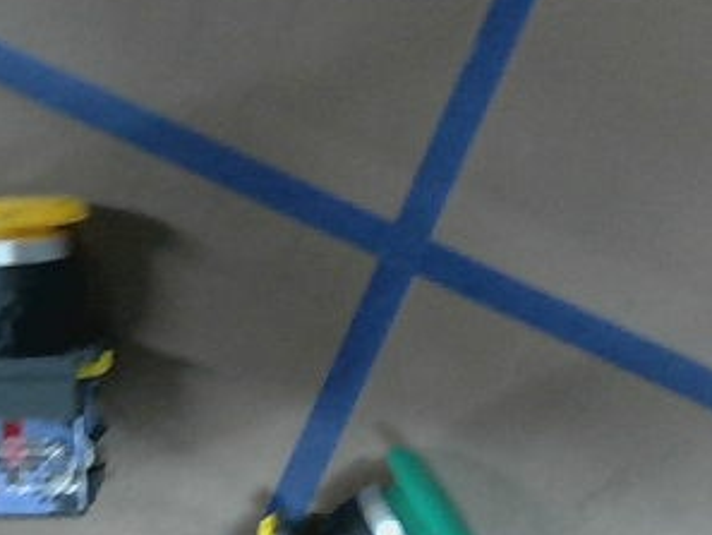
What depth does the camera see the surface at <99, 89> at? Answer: 28.2 centimeters.
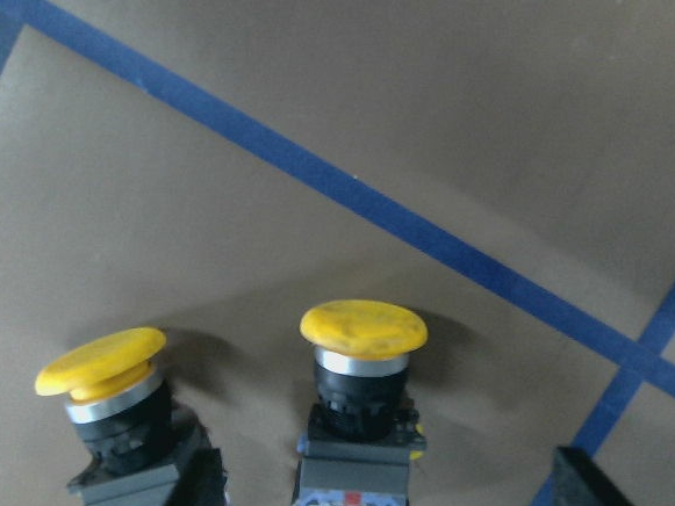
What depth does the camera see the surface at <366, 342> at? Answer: 15.3 centimeters.
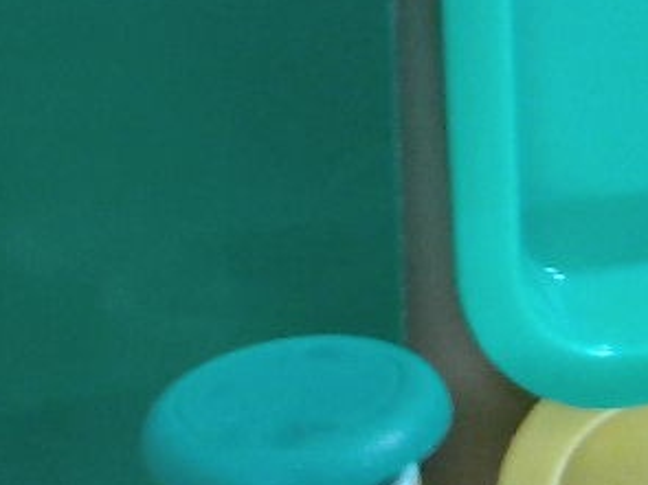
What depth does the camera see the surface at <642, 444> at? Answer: 27.4 centimeters.
